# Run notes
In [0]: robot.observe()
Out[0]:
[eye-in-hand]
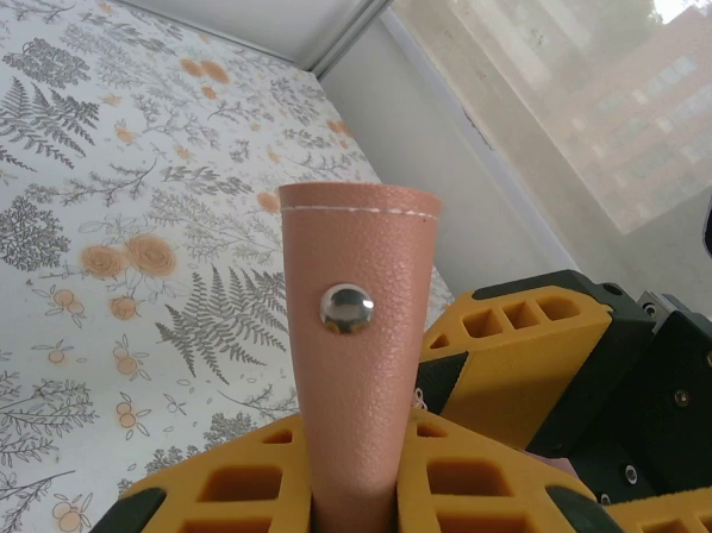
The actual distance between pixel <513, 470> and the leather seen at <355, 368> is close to 3.0cm.
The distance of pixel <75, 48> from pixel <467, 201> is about 60.1cm.
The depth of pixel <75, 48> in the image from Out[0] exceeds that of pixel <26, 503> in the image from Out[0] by 20.1cm.
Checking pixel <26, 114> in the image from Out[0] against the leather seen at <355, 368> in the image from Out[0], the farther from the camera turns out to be pixel <26, 114> in the image from Out[0].
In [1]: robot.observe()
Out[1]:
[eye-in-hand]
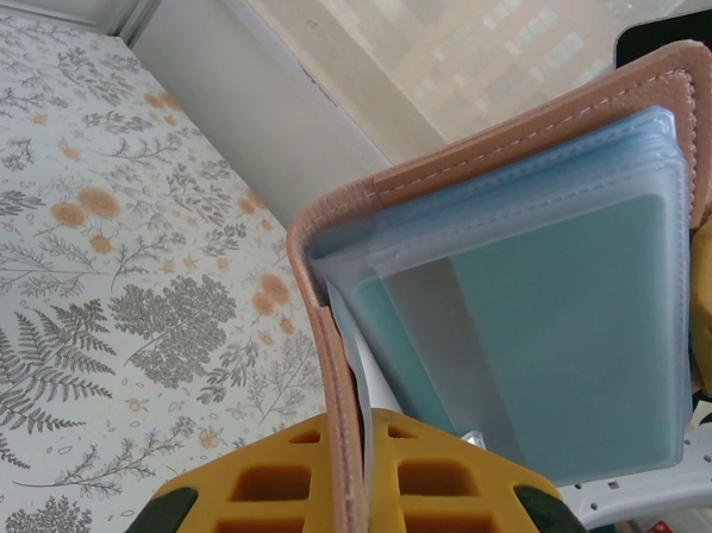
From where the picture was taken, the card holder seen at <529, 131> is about 8.0cm away.
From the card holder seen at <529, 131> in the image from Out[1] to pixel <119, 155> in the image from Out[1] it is 55.0cm.
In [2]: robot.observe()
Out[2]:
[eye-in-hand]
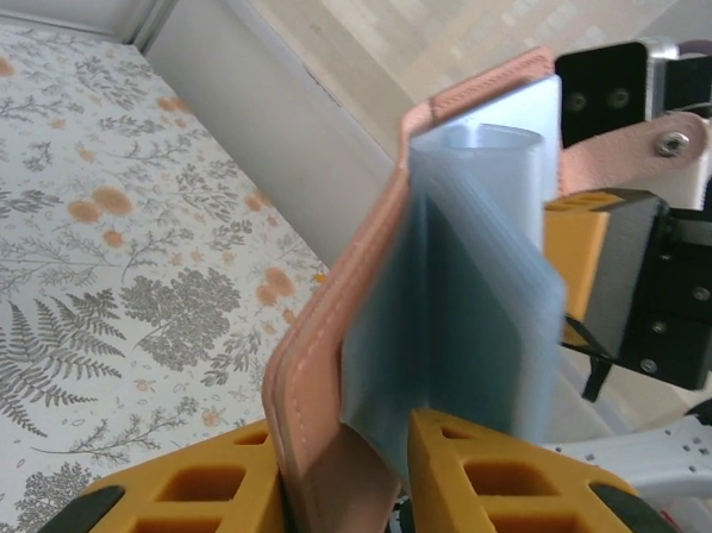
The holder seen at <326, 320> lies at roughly 7.4cm from the camera.
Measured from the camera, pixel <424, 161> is 9.1cm away.
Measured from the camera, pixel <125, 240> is 47.4cm away.
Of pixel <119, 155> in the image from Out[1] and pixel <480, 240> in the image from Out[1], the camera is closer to pixel <480, 240> in the image from Out[1].
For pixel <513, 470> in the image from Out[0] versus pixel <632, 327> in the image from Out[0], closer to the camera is pixel <513, 470> in the image from Out[0].
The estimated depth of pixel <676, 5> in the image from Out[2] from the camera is 58.5cm.
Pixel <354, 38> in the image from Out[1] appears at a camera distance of 69.6cm.
